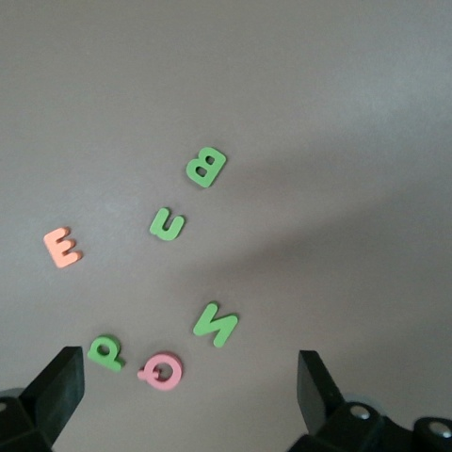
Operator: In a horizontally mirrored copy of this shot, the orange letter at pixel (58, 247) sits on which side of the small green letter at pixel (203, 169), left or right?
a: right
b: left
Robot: a
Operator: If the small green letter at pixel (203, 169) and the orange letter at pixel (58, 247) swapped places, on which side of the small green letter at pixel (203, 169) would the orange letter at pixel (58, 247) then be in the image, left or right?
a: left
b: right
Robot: b
